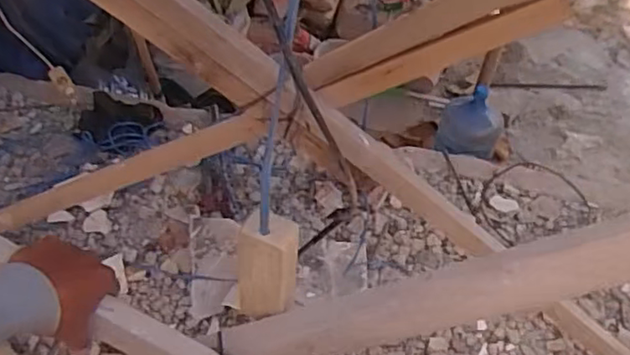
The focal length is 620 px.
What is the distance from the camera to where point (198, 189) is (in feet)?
6.38

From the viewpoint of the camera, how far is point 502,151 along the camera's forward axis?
2.69m

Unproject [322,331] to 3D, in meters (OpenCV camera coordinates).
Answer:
(0.008, 0.164, 0.665)

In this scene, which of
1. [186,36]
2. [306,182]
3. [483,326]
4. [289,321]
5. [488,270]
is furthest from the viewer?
[306,182]

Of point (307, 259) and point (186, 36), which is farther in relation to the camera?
point (307, 259)

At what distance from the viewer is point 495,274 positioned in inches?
22.98

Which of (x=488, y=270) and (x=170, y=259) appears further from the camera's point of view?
(x=170, y=259)

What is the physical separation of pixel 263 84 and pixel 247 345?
0.48 m

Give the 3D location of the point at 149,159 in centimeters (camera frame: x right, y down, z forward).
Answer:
(-32.5, -3.5, 122.6)

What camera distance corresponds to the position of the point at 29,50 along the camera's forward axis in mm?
1991

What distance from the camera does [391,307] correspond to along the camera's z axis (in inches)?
24.80

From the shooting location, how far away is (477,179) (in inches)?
81.93

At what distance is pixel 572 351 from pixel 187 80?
5.712ft

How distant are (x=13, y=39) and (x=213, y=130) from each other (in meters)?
1.15

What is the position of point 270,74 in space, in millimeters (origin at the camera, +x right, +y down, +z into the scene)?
(-73, -167, 1019)

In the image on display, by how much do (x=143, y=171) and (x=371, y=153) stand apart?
1.504 feet

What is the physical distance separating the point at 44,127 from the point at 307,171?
84.7 centimetres

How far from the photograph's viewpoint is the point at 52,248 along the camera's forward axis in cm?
62.2

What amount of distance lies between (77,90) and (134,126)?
23.1 cm

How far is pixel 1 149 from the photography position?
75.05 inches

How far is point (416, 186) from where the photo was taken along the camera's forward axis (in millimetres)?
1186

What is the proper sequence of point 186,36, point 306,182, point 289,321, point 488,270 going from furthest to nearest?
point 306,182
point 186,36
point 289,321
point 488,270

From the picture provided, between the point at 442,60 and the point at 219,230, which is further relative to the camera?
the point at 219,230
